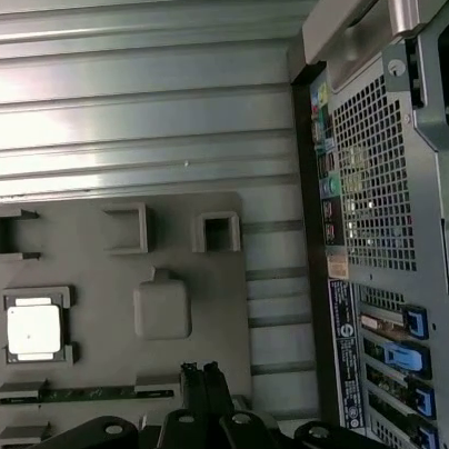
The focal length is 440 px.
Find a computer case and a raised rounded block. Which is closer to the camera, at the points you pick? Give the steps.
Computer case: pixel (388, 206), depth ≈ 25.0 cm
Raised rounded block: pixel (162, 309), depth ≈ 22.5 cm
Compare the depths: 22.5 < 25.0
Closer to the camera: raised rounded block
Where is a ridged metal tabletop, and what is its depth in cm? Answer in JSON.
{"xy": [121, 85], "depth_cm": 37.5}
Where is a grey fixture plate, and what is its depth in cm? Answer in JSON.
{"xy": [177, 239], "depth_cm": 36.5}
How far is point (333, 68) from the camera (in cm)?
31.3
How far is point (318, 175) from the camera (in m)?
0.352
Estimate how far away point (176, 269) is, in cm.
36.4
